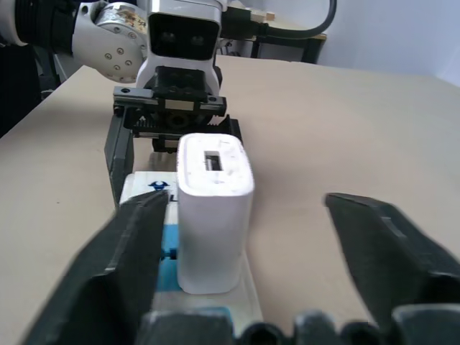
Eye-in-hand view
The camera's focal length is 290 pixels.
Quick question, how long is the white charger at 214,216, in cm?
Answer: I'd put the white charger at 214,216 at 6.6cm.
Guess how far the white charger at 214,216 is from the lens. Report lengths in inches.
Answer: That's 3.8in.
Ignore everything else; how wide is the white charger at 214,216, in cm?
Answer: Probably around 2.5cm.
